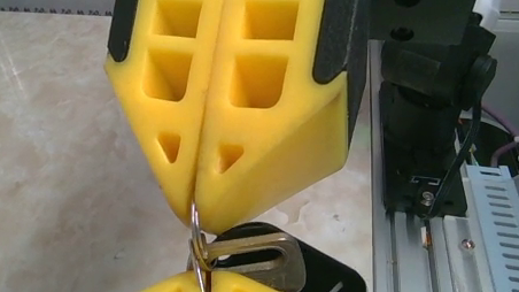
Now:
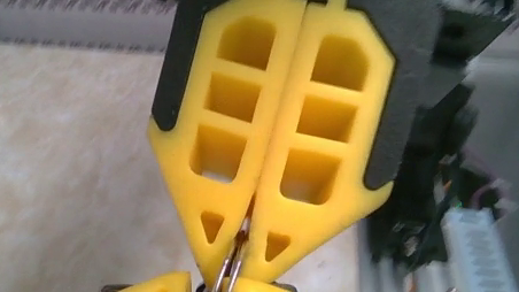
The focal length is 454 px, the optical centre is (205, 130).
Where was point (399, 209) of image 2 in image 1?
[415, 163]
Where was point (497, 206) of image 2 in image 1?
[517, 162]
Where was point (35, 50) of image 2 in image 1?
[54, 17]
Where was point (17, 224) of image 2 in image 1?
[39, 179]
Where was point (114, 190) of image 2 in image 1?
[131, 147]
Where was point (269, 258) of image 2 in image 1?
moved
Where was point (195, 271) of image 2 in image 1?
hidden
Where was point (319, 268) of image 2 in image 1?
[334, 220]
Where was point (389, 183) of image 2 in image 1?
moved
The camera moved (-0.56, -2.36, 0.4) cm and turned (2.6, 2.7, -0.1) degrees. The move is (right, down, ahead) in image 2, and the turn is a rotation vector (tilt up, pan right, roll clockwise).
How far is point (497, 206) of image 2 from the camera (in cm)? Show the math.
Match in image 1: (517, 162)
Lens distortion: small
With the camera's turn undone = (517, 162) rotated by (-2.6, -2.7, 0.1) degrees = (488, 182)
Disparity in y = 182 - 206 = -24 px
Pixels from centre = 182 - 130 = 52 px
Depth = (focal length · move down - pixels from centre · move ahead) / disparity = (454 · (-2.36) - 52 · 0.4) / (-24) = (-1071.44 - 20.8) / (-24) = -1092.24 / (-24) = 45.5 cm
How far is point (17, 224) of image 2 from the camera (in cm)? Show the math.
Match in image 1: (39, 179)
Lens distortion: small
With the camera's turn undone = (39, 179) rotated by (-2.6, -2.7, 0.1) degrees = (13, 201)
Disparity in y = 201 - 224 = -23 px
Pixels from centre = 201 - 130 = 71 px
Depth = (focal length · move down - pixels from centre · move ahead) / disparity = (454 · (-2.36) - 71 · 0.4) / (-23) = (-1071.44 - 28.4) / (-23) = -1099.84 / (-23) = 47.8 cm
